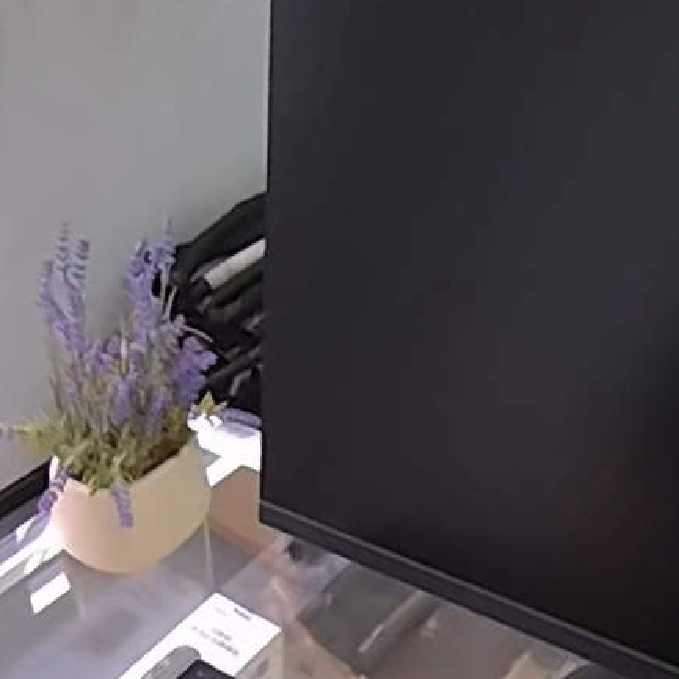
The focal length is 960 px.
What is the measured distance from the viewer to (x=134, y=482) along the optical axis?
0.638m

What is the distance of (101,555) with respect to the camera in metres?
0.674

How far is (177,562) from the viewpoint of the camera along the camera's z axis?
3.046ft

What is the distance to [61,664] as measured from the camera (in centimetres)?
83.7

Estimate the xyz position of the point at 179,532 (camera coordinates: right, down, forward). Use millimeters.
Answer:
(-118, 143, 694)

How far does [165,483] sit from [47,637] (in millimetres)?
285

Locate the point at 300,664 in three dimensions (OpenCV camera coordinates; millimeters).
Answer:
(-62, 529, 1524)

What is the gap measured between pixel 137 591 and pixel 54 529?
258 millimetres

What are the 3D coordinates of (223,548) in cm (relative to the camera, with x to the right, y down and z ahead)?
(-11.8, 21.4, 96.2)

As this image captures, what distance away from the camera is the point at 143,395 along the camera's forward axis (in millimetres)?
626

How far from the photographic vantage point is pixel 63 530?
664 millimetres

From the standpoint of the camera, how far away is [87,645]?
855 millimetres

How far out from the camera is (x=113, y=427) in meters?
0.616

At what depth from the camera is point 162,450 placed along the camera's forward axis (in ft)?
2.153
